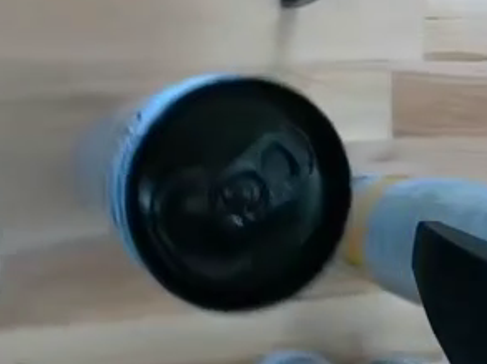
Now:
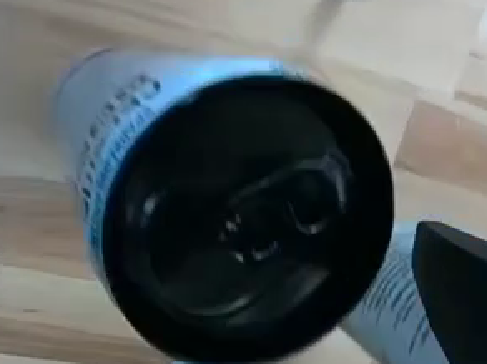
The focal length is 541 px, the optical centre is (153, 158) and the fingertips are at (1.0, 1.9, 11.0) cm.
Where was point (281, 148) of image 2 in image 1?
[245, 133]
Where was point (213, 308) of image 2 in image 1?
[231, 268]
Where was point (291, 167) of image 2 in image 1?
[256, 144]
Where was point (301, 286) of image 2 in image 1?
[298, 239]
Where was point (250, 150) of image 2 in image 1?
[221, 140]
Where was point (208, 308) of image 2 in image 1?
[227, 269]
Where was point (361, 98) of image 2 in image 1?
[340, 85]
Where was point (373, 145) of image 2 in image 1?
[315, 112]
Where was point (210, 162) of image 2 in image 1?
[193, 156]
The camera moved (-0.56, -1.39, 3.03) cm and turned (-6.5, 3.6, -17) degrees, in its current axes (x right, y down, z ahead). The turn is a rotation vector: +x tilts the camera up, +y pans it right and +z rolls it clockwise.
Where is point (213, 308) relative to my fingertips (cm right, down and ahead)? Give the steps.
Same point in image 1: (231, 268)
Lens distortion: small
Without the rotation = (231, 268) rotated by (6.5, -3.6, 17) degrees = (170, 218)
Disparity in y = 218 − 308 = -90 px
Pixels from centre = 218 − 158 = 60 px
Depth = (focal length × move down − pixels from centre × move ahead) / disparity = (541 × (-1.39) − 60 × 3.03) / (-90) = (-751.99 − 181.8) / (-90) = -933.79 / (-90) = 10.4 cm
Right of the camera = (x − centre x) × depth / focal length = (213 − 153) × 10.4 / 541 = 1.2 cm
Down from the camera = (y − centre y) × depth / focal length = (308 − 158) × 10.4 / 541 = 2.9 cm
From the fingertips = (right, down, depth) − fingertips = (1.2, 2.9, 10.4) − (1.0, 1.9, 11.0) = (0.2, 1.0, -0.6) cm
Is that point where the fingertips would close? yes
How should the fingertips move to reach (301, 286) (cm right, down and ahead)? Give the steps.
Same point in image 1: (298, 239)
Lens distortion: small
Without the rotation = (298, 239) rotated by (6.5, -3.6, 17) degrees = (241, 210)
Disparity in y = 210 − 286 = -76 px
Pixels from centre = 210 − 158 = 52 px
Depth = (focal length × move down − pixels from centre × move ahead) / disparity = (541 × (-1.39) − 52 × 3.03) / (-76) = (-751.99 − 157.56) / (-76) = -909.55 / (-76) = 12.0 cm
Right of the camera = (x − centre x) × depth / focal length = (301 − 153) × 12.0 / 541 = 3.3 cm
Down from the camera = (y − centre y) × depth / focal length = (286 − 158) × 12.0 / 541 = 2.8 cm
From the fingertips = (right, down, depth) − fingertips = (3.3, 2.8, 12.0) − (1.0, 1.9, 11.0) = (2.3, 0.9, 1.0) cm
Is that point where the fingertips would close? maybe
